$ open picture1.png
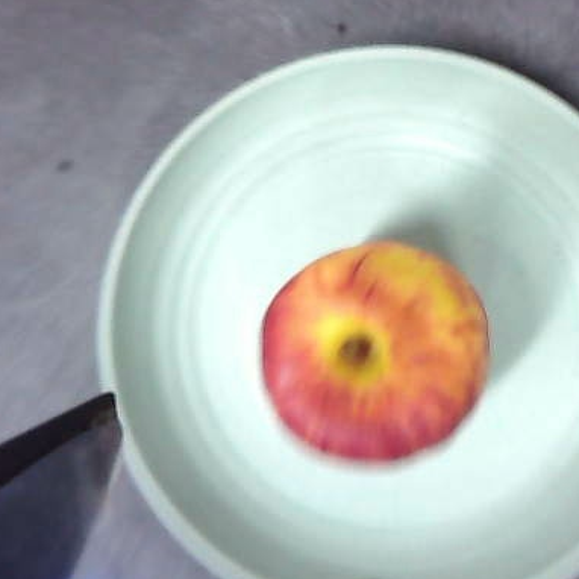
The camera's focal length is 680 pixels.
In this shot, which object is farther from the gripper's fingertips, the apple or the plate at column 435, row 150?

The plate.

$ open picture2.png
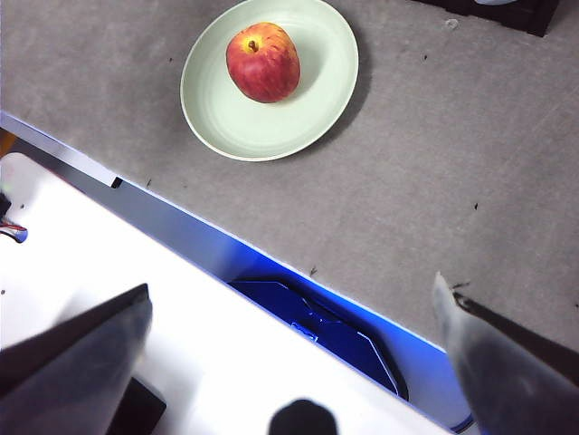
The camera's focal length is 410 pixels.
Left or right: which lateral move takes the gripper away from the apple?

Right.

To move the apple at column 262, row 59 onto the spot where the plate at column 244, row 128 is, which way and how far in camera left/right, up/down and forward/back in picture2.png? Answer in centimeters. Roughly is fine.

3cm to the left; 5cm down; 7cm forward.

